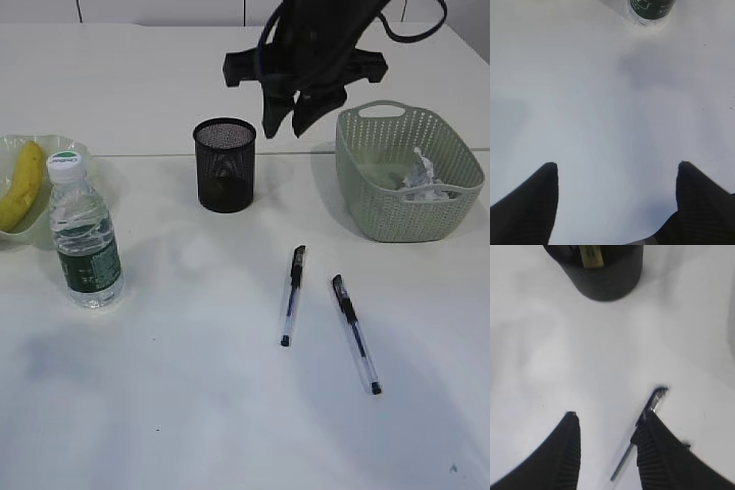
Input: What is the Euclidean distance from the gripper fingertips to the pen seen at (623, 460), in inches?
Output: 7.5
